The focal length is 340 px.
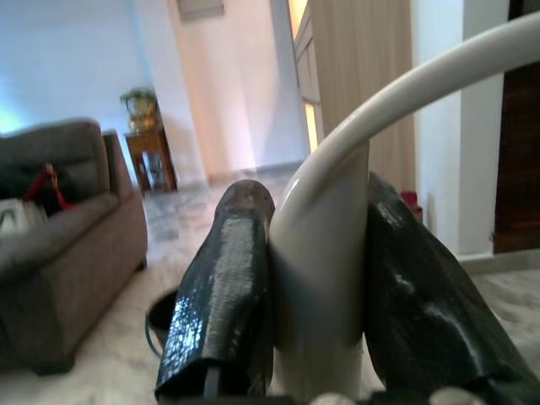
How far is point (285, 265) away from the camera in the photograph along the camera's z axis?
0.068m

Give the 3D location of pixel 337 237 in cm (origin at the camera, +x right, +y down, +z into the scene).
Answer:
(1.3, 0.7, 6.4)

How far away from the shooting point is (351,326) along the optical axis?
0.230ft

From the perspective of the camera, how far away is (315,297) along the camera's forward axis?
6.9 cm

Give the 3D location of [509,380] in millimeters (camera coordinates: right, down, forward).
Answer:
(54, 41, 77)

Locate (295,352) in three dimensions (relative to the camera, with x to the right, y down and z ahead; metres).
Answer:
(0.006, 0.034, 0.075)

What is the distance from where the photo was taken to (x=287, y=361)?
0.077 meters

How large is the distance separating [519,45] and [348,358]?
0.084 meters

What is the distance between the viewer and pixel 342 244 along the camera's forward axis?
6.5 centimetres

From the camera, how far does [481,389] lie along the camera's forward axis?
8.0 cm

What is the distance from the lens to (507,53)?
8.5 cm

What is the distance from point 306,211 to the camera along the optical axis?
0.064 meters

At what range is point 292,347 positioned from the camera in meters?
0.074

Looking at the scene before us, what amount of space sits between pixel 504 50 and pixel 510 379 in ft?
0.255
